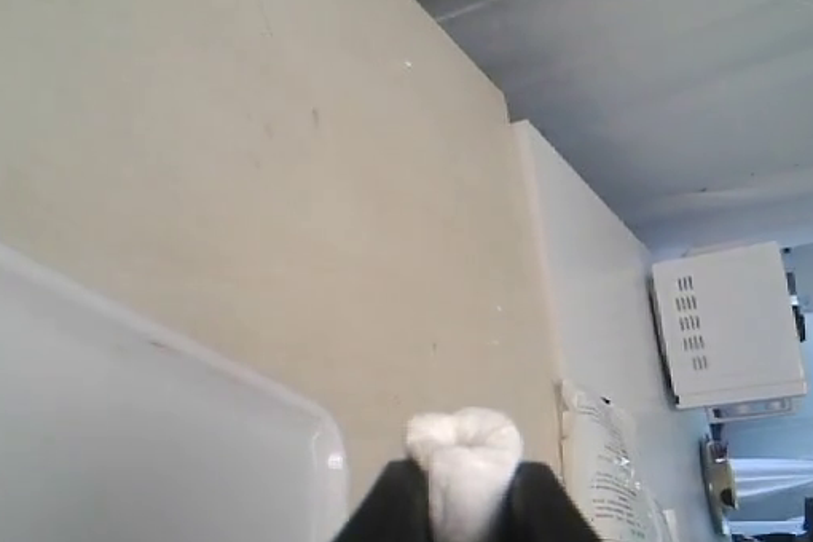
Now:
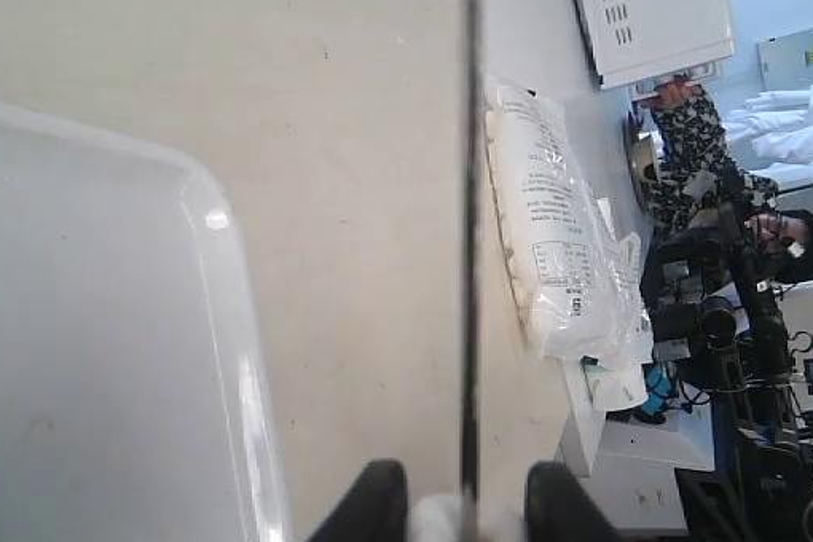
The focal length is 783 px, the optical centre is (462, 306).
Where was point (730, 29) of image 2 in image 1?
[804, 371]
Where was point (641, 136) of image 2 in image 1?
[719, 460]
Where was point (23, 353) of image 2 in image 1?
[182, 534]
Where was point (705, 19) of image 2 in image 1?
[778, 359]
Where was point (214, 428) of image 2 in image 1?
out of view
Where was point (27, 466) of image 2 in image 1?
out of view
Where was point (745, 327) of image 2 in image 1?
out of view
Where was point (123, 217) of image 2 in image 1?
[269, 446]
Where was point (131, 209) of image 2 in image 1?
[276, 441]
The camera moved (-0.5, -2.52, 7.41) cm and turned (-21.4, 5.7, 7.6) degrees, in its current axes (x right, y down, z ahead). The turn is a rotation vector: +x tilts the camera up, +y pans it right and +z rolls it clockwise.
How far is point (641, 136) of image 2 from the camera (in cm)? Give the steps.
In image 1: (719, 460)
Lens distortion: small
With the camera's turn undone = (719, 460) rotated by (21.4, -5.7, -7.6) degrees = (634, 135)
Disparity in x = 634 − 641 = -7 px, too small to triangulate
Estimated depth ≈ 189.0 cm
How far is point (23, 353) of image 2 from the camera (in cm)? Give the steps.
In image 1: (182, 534)
Lens distortion: small
With the camera's turn undone = (182, 534) rotated by (21.4, -5.7, -7.6) degrees = (119, 279)
Disparity in x = 119 − 23 = 96 px
Pixels from centre = 119 − 462 = -343 px
Depth = (focal length × move right − pixels from centre × move ahead) ÷ disparity = (783 × (-0.5) − (-343) × 7.41) ÷ 96 = (-391.5 − (-2541.63)) ÷ 96 = 2150.13 ÷ 96 = 22.4 cm
